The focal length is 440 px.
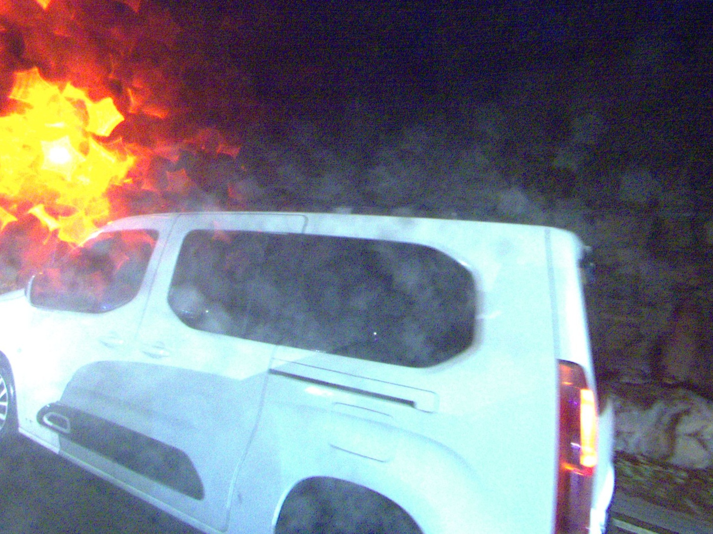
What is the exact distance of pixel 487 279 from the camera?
156cm

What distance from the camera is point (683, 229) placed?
4536 mm

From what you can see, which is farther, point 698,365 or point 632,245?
point 632,245

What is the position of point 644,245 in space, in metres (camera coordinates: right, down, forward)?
(3.01, -0.21, 4.70)

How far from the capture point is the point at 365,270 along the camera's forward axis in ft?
6.08

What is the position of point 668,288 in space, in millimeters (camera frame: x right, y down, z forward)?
(3180, 211, 4573)

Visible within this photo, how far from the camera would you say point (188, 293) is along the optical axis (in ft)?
6.86

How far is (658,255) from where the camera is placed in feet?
15.1

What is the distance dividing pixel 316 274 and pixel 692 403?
165 inches

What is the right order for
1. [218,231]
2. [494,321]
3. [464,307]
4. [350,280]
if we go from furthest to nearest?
[218,231] > [350,280] > [464,307] > [494,321]

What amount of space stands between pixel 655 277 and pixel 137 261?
4789mm

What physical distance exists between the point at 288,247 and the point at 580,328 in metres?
1.25

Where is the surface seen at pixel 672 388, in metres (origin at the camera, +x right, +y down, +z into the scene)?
(3.16, 1.18, 4.46)

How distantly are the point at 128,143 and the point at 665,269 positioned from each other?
15.7 meters

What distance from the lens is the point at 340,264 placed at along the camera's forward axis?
192cm

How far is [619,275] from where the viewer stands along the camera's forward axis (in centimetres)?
465

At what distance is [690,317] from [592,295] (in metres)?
3.85

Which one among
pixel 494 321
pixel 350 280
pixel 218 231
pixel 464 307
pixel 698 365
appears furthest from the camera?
pixel 698 365

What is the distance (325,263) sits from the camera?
6.43 feet

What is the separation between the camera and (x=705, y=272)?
14.3 ft

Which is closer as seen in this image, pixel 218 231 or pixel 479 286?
pixel 479 286

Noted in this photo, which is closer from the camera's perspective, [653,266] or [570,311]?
[570,311]

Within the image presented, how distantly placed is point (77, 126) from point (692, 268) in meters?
10.5
